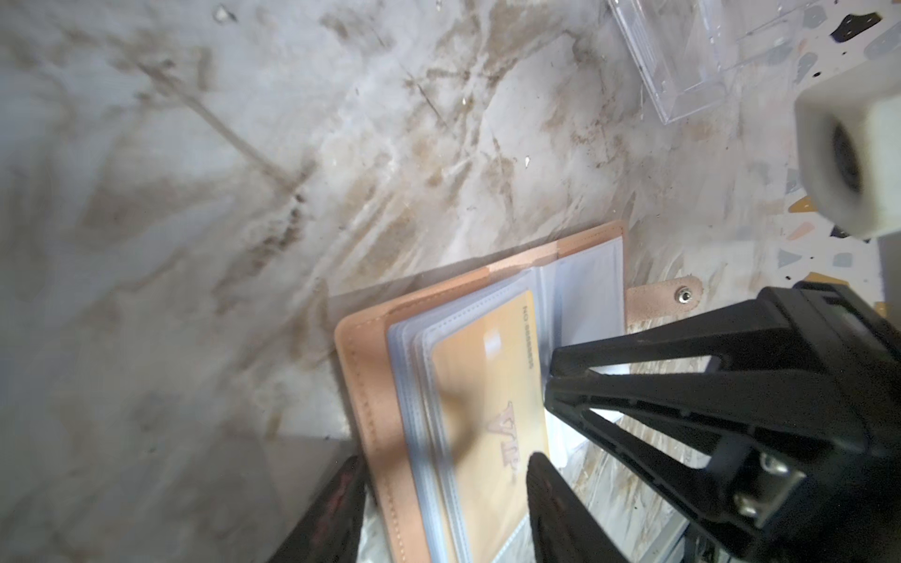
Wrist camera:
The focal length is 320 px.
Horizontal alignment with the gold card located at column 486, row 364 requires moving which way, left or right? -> My answer: right.
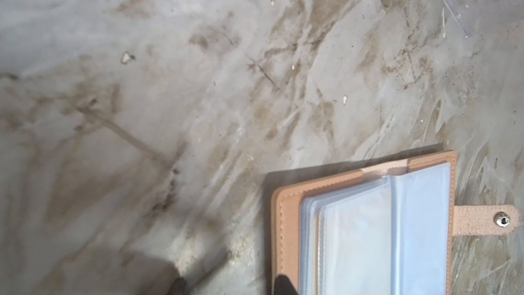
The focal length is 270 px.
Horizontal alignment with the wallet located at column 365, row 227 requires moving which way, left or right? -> My answer: right.
